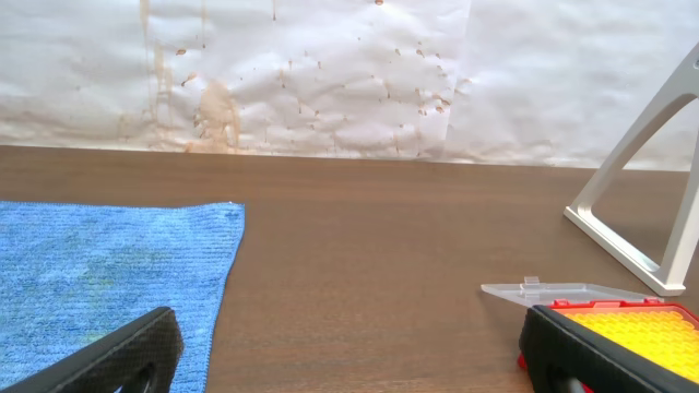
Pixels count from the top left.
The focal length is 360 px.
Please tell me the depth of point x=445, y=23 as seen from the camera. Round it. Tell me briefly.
Its depth is about 0.55m.
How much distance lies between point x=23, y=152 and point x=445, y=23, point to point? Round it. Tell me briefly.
My estimate is 0.69m.
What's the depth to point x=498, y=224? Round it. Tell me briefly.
Somewhere near 0.48m.
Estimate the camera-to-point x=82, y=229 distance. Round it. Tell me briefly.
0.39m or so.
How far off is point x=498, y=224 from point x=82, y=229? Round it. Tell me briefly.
Estimated: 0.51m.
